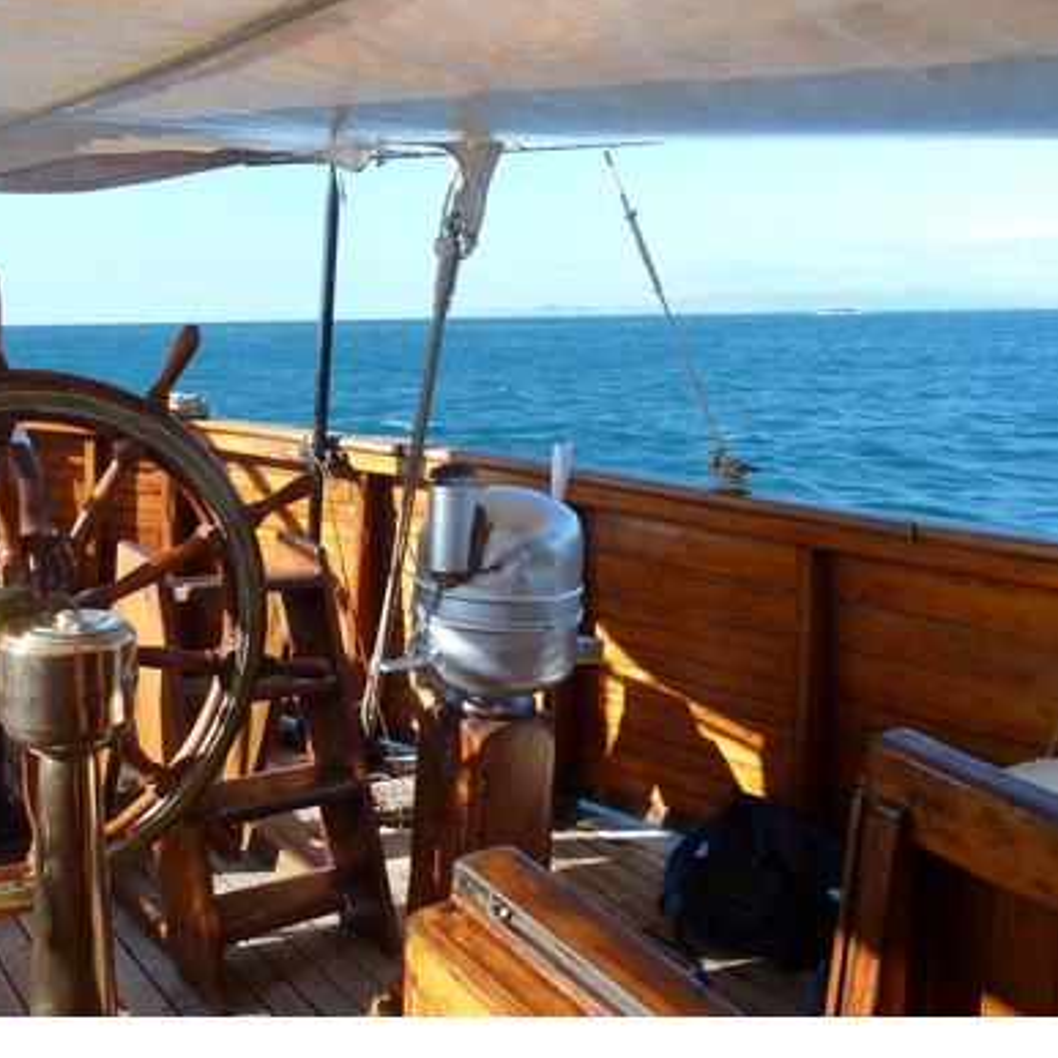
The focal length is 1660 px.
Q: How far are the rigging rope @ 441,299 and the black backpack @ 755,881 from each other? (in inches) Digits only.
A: 67.1
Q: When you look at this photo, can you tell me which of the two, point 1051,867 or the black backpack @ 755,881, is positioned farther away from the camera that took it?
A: black backpack @ 755,881
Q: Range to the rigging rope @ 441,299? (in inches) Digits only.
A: 176.9
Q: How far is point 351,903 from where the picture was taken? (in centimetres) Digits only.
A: 422.3
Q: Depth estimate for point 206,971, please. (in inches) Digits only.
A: 152.8
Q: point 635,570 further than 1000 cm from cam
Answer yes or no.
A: no
